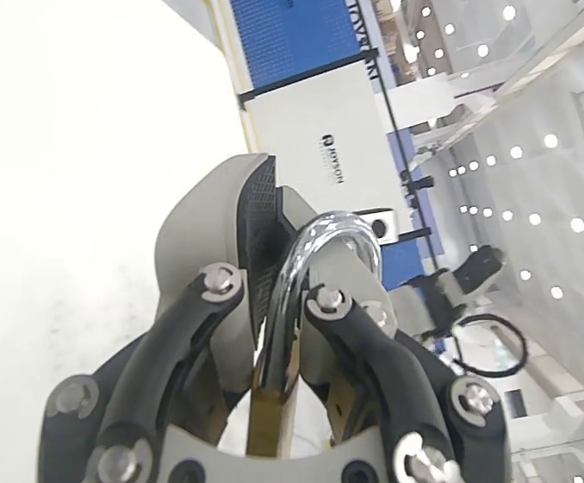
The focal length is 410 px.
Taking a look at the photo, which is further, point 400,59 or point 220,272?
point 400,59

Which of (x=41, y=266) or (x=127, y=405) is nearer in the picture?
(x=127, y=405)

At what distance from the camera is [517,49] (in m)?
4.90

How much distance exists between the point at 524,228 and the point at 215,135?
21.710 feet

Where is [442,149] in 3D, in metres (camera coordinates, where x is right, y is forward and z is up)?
(2.284, 6.169, 1.387)

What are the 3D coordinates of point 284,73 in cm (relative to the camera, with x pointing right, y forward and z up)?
(-5.6, 315.0, 132.7)

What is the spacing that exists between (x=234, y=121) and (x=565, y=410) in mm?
6624

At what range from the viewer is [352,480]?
0.07m

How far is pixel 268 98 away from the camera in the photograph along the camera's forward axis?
10.542 feet

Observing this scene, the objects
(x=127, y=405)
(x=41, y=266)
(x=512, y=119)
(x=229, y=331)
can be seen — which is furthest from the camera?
(x=512, y=119)

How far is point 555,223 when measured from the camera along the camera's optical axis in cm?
562.5

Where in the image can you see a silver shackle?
[287,294]

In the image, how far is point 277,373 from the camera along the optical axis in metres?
0.11

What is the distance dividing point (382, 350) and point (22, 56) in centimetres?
30.2

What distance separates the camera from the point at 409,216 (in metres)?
3.20

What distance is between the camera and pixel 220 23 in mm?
3157

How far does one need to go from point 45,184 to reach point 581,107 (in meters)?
5.80

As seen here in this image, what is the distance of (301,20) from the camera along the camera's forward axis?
10.021 feet
